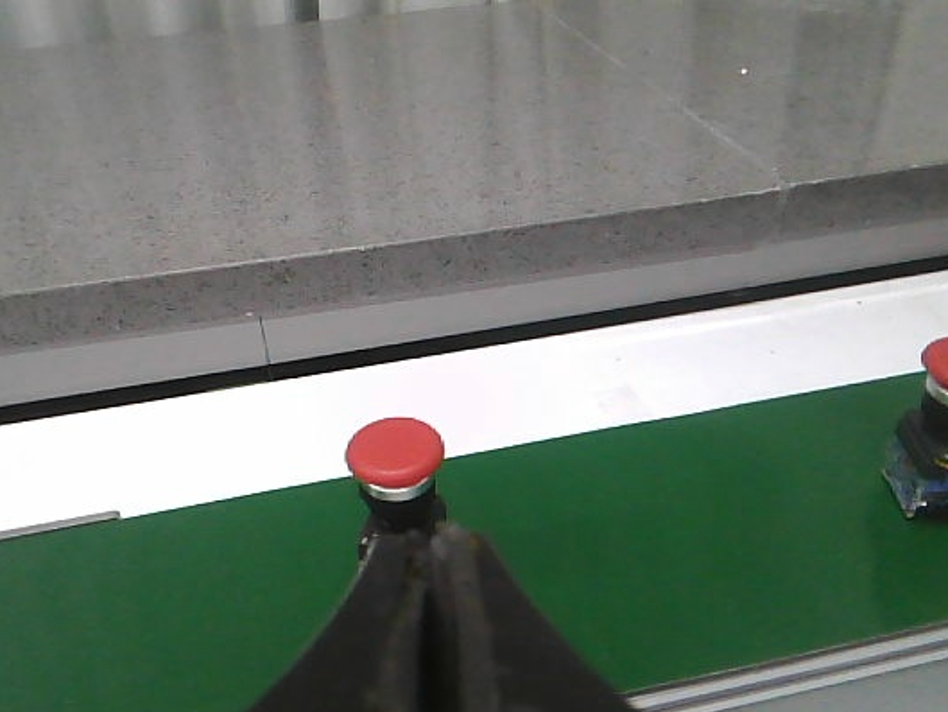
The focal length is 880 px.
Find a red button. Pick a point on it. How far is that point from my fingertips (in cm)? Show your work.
Where the fingertips would meet: pixel (425, 645), depth: about 11.6 cm
Red button: pixel (396, 452), depth: about 32.0 cm
Ahead = object depth - fingertip depth = 32.0 - 11.6 = 20.4 cm
Right of the fingertips: about -1.1 cm
Down from the fingertips: about -1.2 cm
Distance = sqrt(ahead^2 + right^2 + down^2) = sqrt(20.4^2 + (-1.1)^2 + (-1.2)^2) = 20.5 cm
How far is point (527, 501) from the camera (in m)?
0.417
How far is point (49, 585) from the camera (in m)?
0.393
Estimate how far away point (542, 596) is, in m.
0.370
